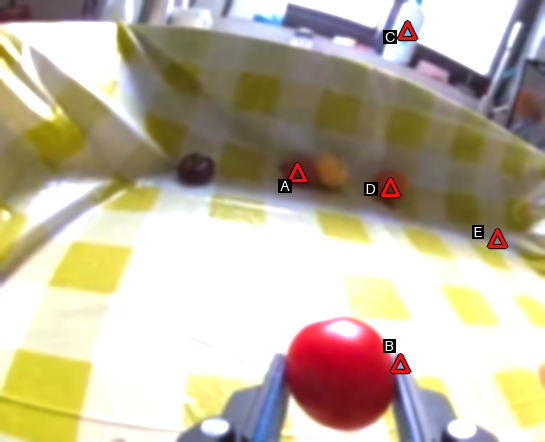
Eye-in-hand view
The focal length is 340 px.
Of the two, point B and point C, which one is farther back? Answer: point C
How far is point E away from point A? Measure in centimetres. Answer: 33.2cm
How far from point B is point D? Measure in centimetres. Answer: 38.2cm
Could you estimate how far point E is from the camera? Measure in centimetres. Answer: 45.8cm
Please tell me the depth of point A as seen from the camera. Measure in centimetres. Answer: 42.7cm
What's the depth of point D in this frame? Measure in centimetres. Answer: 44.9cm
